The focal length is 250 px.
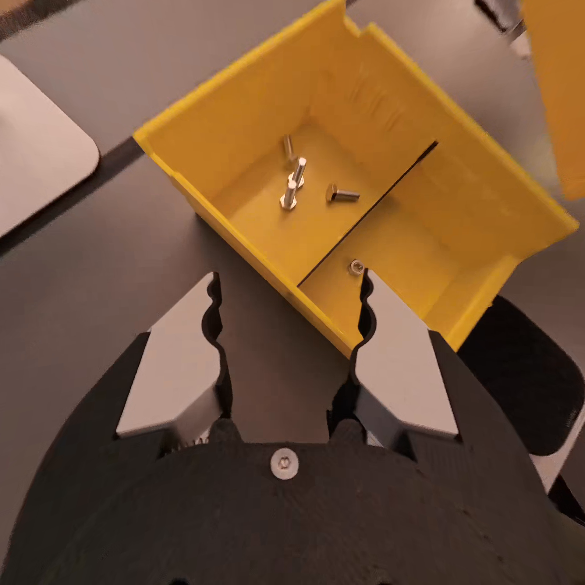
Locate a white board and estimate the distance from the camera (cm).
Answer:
(38, 142), 23.9 cm

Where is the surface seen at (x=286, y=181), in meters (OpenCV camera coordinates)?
(-0.006, -0.126, 0.279)

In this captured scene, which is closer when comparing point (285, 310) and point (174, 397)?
point (174, 397)

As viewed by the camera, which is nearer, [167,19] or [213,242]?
[213,242]

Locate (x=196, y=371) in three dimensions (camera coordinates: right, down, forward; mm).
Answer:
(-29, 24, 74)

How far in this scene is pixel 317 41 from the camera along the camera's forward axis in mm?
218

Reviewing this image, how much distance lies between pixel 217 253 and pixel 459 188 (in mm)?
251

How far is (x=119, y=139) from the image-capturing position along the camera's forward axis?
0.257 m

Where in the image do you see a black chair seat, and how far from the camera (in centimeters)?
(522, 364), 27.5 centimeters

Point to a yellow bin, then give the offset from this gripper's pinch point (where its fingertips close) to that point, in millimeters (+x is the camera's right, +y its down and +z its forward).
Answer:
[240,104], offset (-41, -139, 47)

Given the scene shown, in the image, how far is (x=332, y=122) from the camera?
0.285 m

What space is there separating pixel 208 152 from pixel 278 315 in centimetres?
16.2

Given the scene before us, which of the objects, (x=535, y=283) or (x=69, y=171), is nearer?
(x=69, y=171)

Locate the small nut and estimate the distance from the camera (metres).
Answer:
[355,266], 0.276 metres

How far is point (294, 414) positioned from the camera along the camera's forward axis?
0.802 ft

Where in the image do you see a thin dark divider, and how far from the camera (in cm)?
(374, 206), 28.9 cm

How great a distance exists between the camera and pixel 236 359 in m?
0.243

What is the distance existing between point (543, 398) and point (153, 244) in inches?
17.74

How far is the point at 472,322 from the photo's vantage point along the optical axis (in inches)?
8.76

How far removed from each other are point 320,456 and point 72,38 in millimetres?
447

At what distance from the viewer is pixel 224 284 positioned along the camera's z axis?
252 millimetres

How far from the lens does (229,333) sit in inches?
9.68
